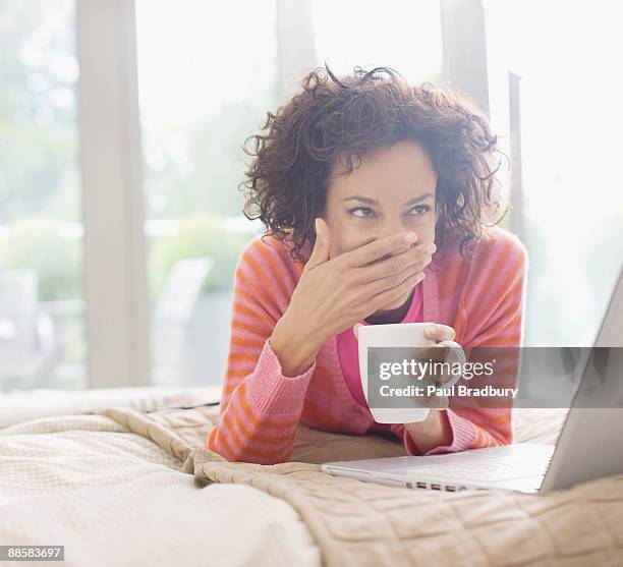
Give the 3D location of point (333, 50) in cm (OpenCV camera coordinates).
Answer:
(5, -55, 190)

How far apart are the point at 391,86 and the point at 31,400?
0.82 metres

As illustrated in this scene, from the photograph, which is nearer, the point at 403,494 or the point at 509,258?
the point at 403,494

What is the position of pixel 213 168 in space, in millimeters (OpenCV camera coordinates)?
(-325, -381, 2672)

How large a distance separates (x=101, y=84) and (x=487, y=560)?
2325mm

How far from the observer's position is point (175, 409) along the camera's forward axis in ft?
4.24

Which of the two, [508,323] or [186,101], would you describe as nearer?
[508,323]

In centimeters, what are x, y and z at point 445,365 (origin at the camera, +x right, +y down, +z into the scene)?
(14, 8, 83)

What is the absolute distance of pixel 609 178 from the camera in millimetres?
2443

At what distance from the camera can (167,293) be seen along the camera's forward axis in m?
2.66

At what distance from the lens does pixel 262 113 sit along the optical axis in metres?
2.62

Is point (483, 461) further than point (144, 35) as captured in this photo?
No

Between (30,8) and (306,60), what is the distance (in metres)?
1.10

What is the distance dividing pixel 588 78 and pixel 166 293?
4.75 feet

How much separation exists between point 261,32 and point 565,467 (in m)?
2.12

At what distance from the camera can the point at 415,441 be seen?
961 millimetres

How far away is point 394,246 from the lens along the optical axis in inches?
35.5

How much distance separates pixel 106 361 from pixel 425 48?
1503 mm

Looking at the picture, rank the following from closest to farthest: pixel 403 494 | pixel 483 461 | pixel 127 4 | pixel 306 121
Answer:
pixel 403 494 < pixel 483 461 < pixel 306 121 < pixel 127 4

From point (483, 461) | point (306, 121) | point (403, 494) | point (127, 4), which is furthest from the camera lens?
point (127, 4)

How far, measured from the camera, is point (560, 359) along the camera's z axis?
53.7 inches

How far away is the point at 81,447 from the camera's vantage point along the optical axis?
39.8 inches

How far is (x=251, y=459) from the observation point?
962 millimetres
